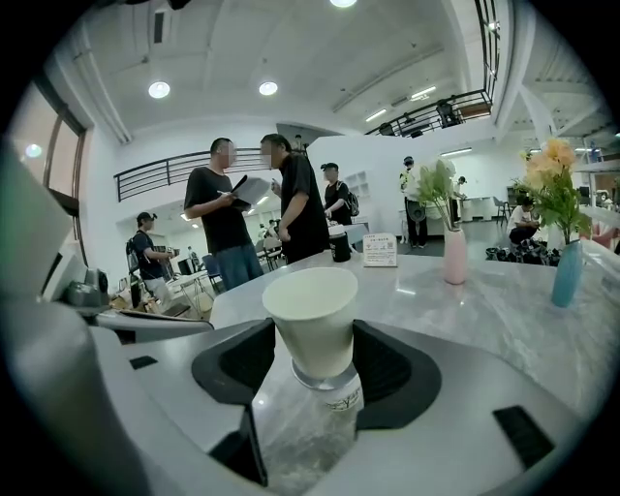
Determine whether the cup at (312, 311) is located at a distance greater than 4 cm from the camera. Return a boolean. true
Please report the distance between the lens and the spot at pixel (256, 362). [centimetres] I'd say 6.7 cm.
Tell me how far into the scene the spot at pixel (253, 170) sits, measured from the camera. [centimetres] Somewhere near 397.5 cm.
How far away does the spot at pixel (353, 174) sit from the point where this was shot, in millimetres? 3651 mm.
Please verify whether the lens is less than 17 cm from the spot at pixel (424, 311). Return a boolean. false
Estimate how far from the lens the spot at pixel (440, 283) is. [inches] It's 11.8 in away.
